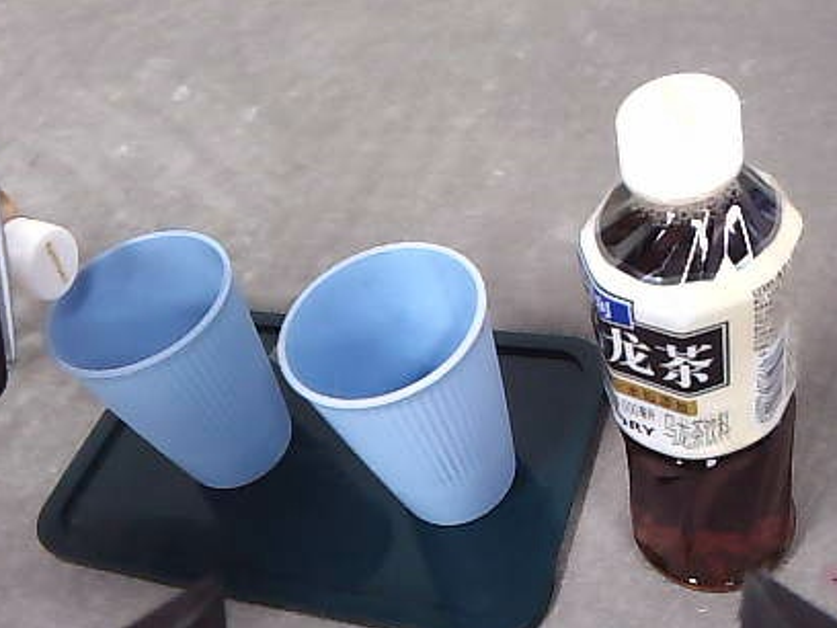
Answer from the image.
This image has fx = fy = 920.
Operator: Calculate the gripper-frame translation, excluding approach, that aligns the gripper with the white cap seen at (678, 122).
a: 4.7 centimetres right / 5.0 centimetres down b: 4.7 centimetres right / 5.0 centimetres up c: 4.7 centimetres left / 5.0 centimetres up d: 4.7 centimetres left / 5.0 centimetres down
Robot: b: 4.7 centimetres right / 5.0 centimetres up
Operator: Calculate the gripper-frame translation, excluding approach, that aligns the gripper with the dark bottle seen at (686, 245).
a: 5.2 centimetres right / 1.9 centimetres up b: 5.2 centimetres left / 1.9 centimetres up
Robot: a: 5.2 centimetres right / 1.9 centimetres up
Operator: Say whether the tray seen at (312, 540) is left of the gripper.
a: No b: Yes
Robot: b: Yes
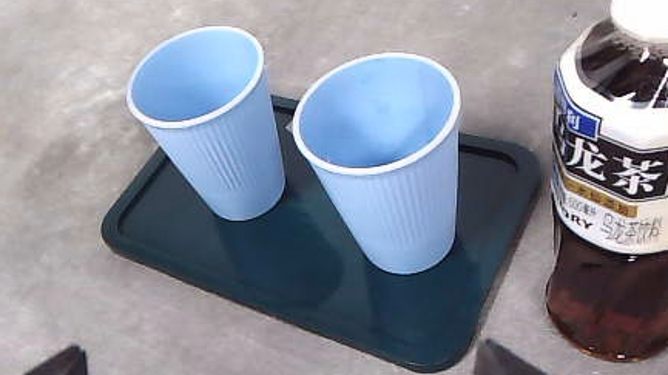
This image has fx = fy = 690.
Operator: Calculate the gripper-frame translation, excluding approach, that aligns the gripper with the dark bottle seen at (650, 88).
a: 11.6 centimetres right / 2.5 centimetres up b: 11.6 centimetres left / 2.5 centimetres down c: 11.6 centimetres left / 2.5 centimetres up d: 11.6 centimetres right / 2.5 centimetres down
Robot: a: 11.6 centimetres right / 2.5 centimetres up
